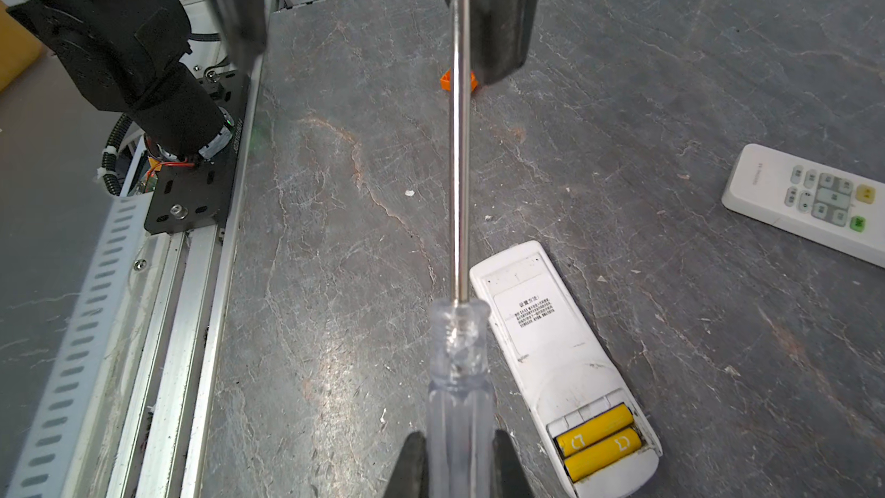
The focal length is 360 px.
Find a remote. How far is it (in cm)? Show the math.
Pixel: (771, 187)
Edge pixels: (843, 252), (868, 178)
Span in pixels = √((868 − 843)² + (252 − 178)²) = 78 px
Real span ≈ 5.4 cm
Depth = focal length × real span / span in pixels = 360 × 5.4 / 78 = 24.9 cm
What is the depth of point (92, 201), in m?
0.345
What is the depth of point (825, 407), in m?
0.201
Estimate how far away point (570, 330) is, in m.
0.222
